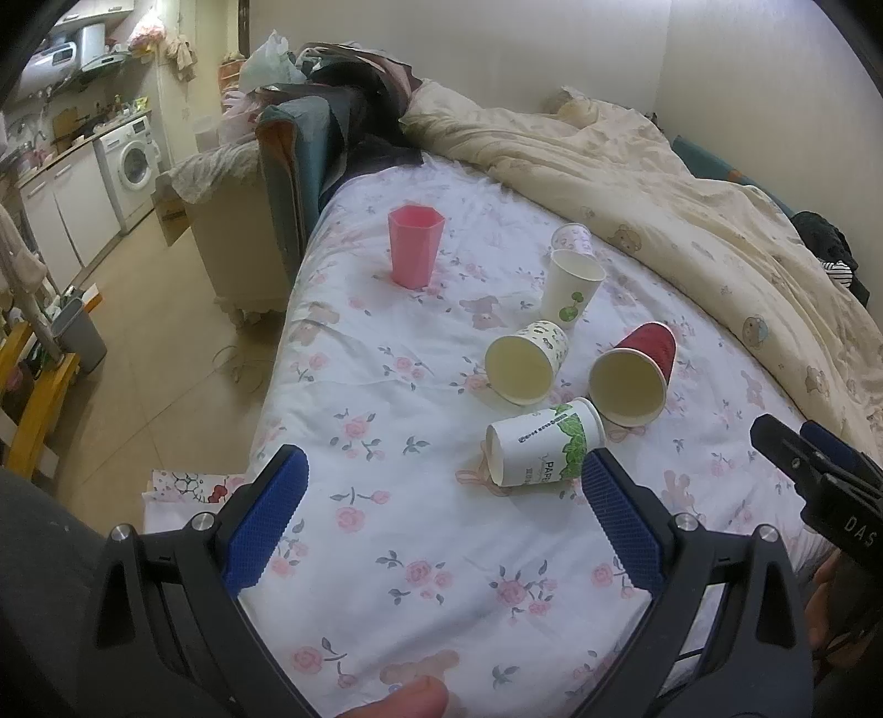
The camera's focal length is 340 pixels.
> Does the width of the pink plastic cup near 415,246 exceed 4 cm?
yes
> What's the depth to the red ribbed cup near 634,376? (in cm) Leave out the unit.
28.9
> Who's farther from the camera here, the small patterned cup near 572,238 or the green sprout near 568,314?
small patterned cup
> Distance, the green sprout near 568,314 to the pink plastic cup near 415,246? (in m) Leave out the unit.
0.198
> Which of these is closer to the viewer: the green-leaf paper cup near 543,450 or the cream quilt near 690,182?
green-leaf paper cup
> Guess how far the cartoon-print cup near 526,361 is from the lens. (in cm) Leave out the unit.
29.3
